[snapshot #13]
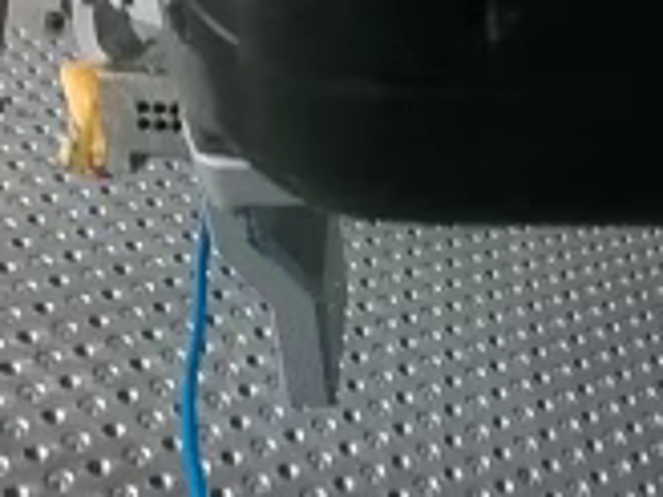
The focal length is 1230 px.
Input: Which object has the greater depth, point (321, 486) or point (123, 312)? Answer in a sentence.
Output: Depth comparison of point (321, 486) and point (123, 312): the farther is point (123, 312).
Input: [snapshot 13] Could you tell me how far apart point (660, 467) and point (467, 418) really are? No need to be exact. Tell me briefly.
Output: Going straight from point (660, 467) to point (467, 418) covers 82 millimetres.
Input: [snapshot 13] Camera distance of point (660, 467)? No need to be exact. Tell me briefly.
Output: Point (660, 467) is at a depth of 482 millimetres.
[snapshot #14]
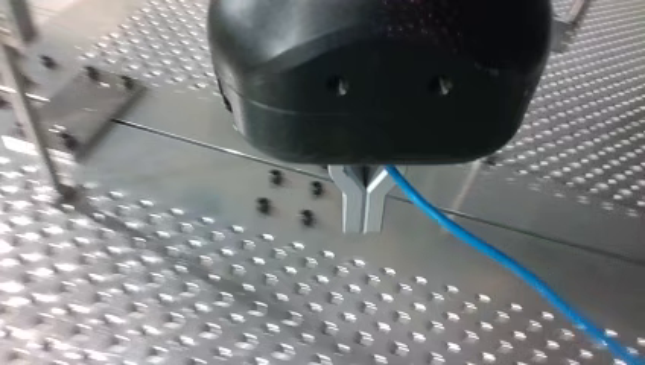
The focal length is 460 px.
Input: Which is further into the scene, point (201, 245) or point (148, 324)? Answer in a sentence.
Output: In this photo, of point (201, 245) and point (148, 324), the more distant one is point (201, 245).
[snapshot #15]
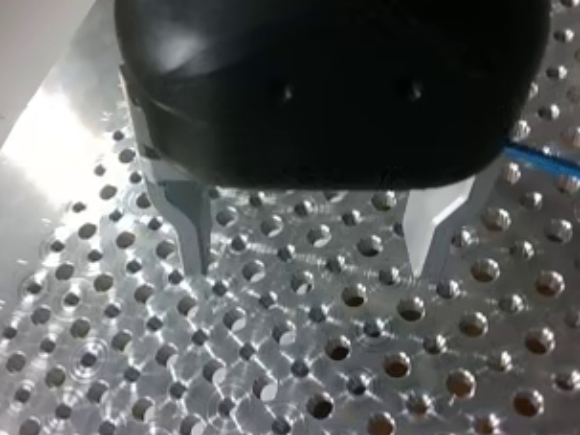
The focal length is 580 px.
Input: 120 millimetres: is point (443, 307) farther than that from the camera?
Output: yes
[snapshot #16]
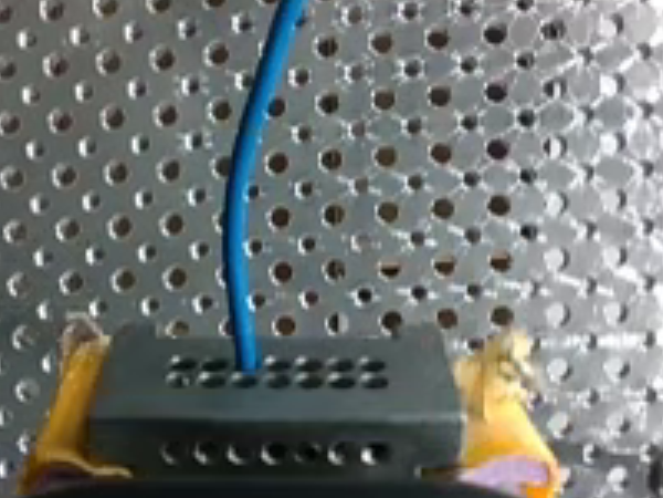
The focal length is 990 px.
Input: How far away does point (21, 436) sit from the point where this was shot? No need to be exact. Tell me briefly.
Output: From the lens, point (21, 436) is about 372 millimetres away.
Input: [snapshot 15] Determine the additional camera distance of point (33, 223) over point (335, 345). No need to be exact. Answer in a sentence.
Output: The front-to-back separation from point (335, 345) back to point (33, 223) is 53 millimetres.
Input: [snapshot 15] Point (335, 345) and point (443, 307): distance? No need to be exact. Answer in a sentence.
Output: The vector from point (335, 345) to point (443, 307) has a length of 39 millimetres.
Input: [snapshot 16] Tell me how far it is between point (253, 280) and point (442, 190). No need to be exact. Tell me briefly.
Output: Straight-line distance, point (253, 280) to point (442, 190): 76 millimetres.
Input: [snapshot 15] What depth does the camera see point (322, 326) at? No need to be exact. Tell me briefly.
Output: The distance between the lens and point (322, 326) is 205 millimetres.
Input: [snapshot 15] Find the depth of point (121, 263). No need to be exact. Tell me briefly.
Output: By my estimate, point (121, 263) is 236 millimetres from the camera.
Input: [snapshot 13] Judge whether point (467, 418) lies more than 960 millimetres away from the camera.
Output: no
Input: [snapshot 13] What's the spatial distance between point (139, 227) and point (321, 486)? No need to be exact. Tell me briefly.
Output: Going straight from point (139, 227) to point (321, 486) covers 169 millimetres.
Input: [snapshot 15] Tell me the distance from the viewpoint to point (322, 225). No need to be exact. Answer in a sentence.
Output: Relative to the camera, point (322, 225) sits at a depth of 224 millimetres.
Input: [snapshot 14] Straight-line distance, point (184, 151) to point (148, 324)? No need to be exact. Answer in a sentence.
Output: The segment joining point (184, 151) and point (148, 324) has a length of 138 millimetres.
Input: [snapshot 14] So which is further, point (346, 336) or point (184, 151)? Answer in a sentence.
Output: Given point (346, 336) and point (184, 151), the farther one from the lens is point (184, 151).
